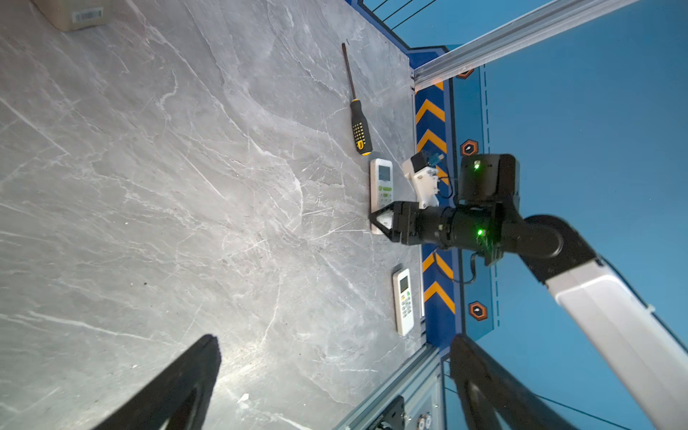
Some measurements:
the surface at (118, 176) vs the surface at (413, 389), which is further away surface at (413, 389)
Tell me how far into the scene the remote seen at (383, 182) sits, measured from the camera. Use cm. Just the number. 49.6
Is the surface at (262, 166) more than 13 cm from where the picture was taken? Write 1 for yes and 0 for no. 1
